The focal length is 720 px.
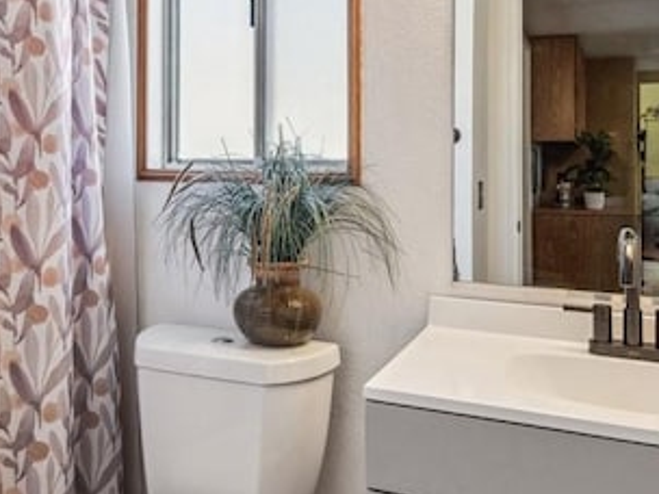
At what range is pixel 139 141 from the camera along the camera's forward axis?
187cm

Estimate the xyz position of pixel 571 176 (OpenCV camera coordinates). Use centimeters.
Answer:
(49, -15, 153)

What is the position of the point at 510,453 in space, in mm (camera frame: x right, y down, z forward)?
(261, 300, 1113)

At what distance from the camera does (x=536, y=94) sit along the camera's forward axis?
1543mm

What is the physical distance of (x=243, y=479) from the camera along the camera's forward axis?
1.53m

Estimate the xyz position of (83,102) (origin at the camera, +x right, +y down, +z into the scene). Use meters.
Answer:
(-0.60, -0.35, 1.68)

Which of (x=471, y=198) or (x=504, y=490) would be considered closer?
(x=504, y=490)

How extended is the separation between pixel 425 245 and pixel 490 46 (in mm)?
453

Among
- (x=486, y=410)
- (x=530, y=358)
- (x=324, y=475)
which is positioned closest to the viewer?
(x=486, y=410)

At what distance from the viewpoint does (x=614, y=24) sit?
1487 mm

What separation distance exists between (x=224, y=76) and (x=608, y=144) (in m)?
0.95

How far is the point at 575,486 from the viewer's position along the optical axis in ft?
3.56

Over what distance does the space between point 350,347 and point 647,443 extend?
76 centimetres

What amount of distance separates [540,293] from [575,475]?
0.53 metres

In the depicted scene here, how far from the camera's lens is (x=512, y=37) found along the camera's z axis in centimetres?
156

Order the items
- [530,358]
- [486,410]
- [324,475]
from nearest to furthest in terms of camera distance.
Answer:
1. [486,410]
2. [530,358]
3. [324,475]

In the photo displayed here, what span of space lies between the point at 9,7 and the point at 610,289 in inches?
54.4

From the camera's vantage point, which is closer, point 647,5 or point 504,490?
point 504,490

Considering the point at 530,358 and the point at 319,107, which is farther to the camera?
the point at 319,107

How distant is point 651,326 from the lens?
4.81 ft

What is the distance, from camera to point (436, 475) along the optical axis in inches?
45.4

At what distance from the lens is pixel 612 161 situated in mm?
1499

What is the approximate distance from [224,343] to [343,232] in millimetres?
372
